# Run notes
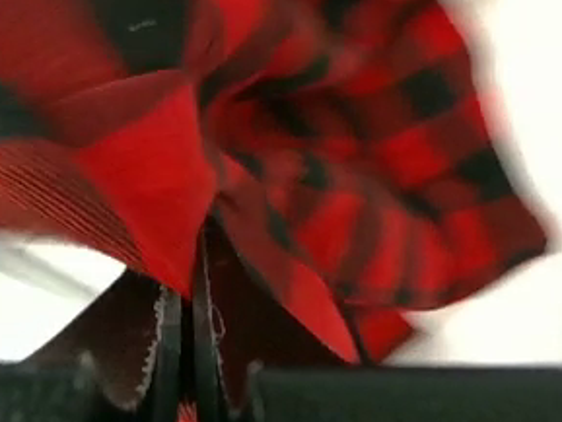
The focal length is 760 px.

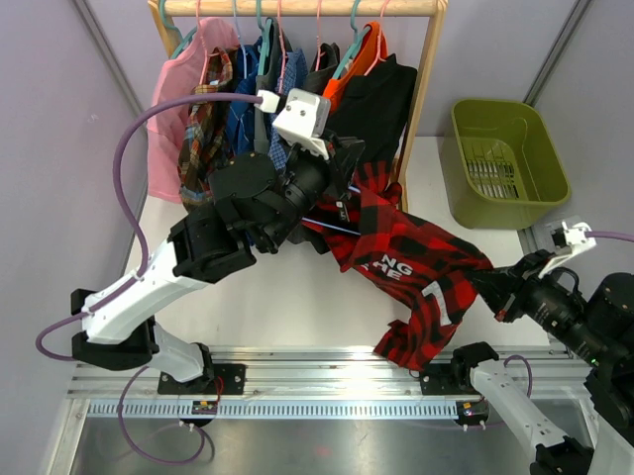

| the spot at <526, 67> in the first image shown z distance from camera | 563 mm. |
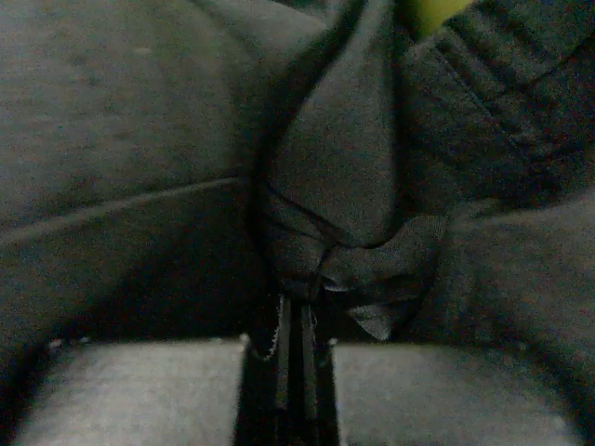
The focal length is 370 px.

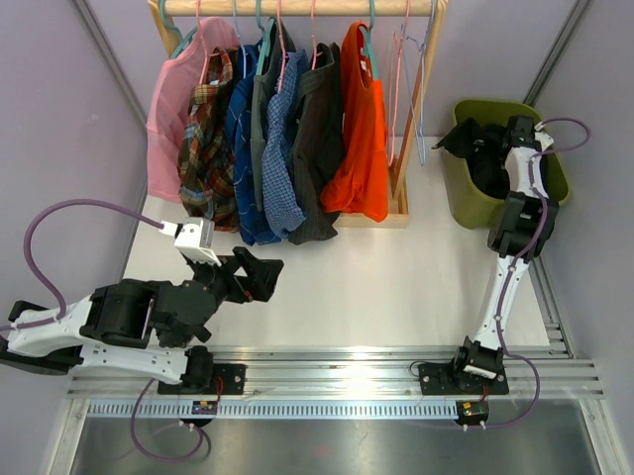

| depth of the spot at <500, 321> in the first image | 518 mm. |
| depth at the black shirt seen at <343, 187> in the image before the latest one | 123 mm. |
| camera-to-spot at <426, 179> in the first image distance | 526 mm. |
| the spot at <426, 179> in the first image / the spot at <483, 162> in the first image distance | 42 mm. |
